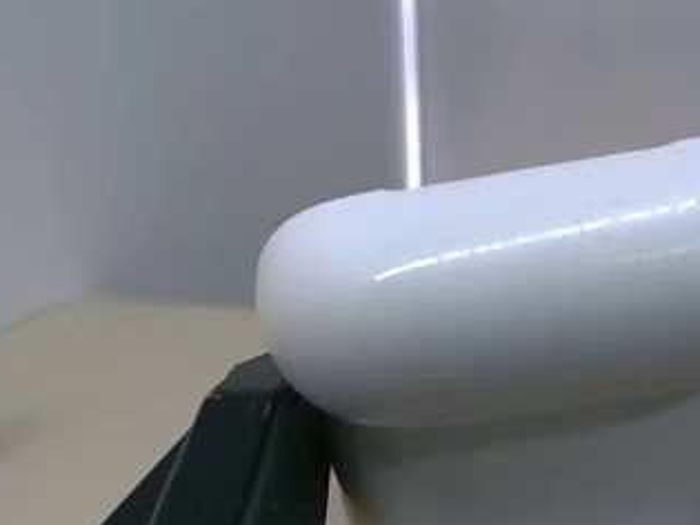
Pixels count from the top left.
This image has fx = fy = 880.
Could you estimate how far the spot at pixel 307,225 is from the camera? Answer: I'd estimate 8.1 cm.
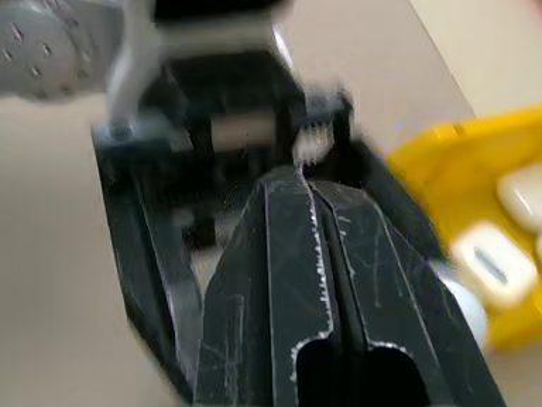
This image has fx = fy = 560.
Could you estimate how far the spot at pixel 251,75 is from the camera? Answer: I'd estimate 15.2 cm.
